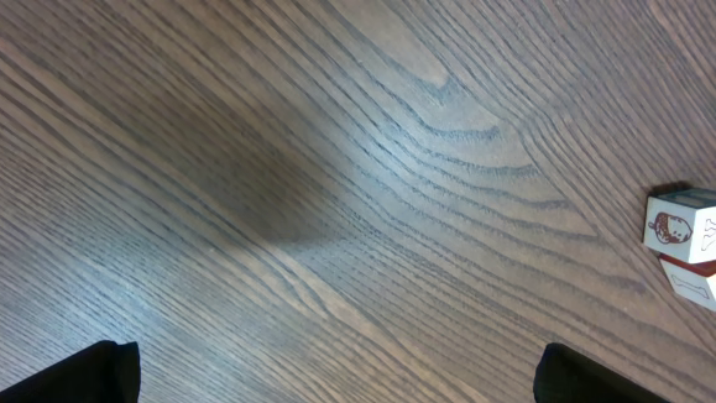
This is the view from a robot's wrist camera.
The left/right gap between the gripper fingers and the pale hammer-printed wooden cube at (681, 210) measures 18.8 cm to the right.
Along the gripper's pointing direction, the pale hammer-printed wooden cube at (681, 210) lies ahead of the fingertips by 11.8 cm.
